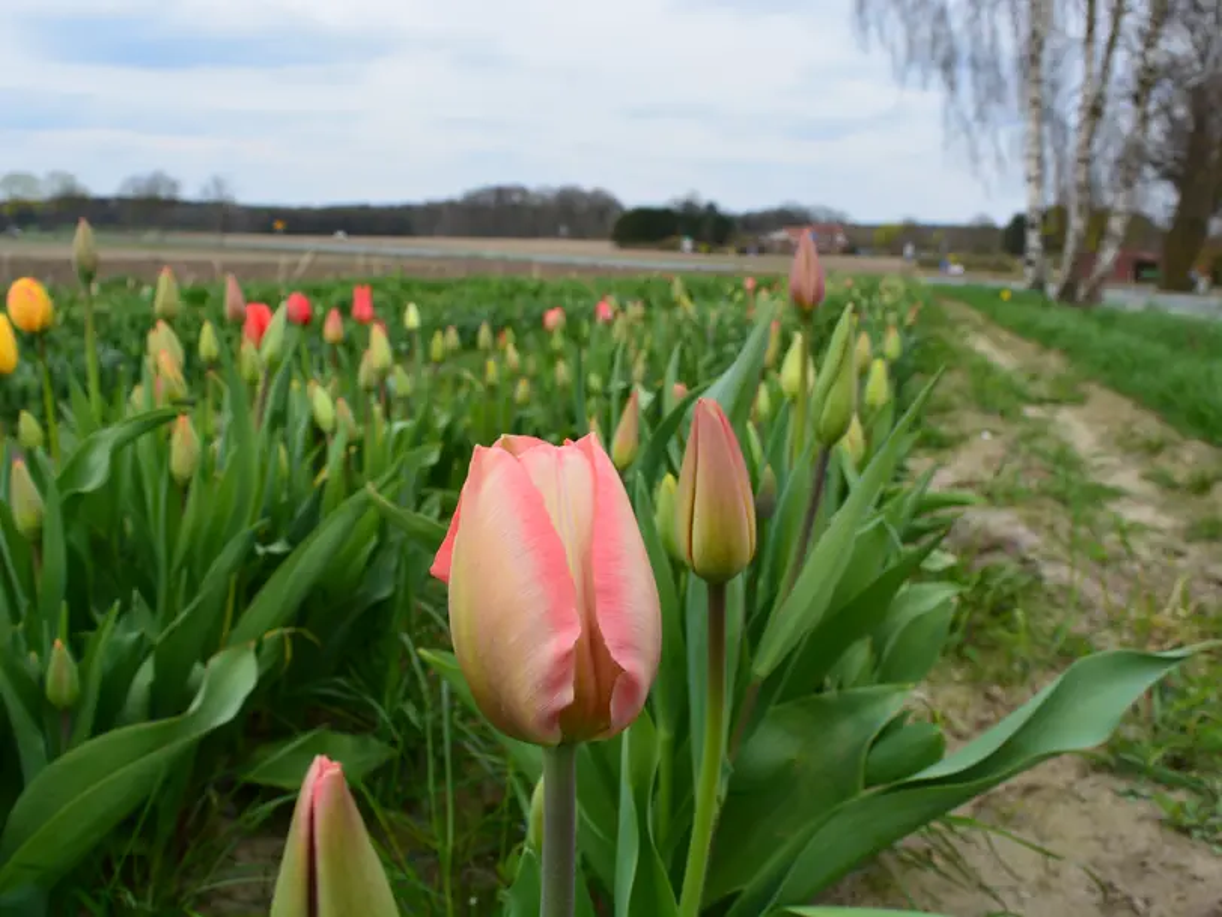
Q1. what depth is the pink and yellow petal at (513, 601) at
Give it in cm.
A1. Close to 34.3 centimeters.

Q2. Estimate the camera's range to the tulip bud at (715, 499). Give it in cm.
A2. Close to 42.6 centimeters.

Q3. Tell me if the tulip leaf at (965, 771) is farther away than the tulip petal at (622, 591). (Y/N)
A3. Y

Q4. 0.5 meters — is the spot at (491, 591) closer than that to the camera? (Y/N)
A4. Y

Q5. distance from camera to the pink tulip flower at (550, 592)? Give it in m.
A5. Approximately 0.344 meters.

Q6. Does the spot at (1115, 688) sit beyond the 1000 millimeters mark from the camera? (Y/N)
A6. N

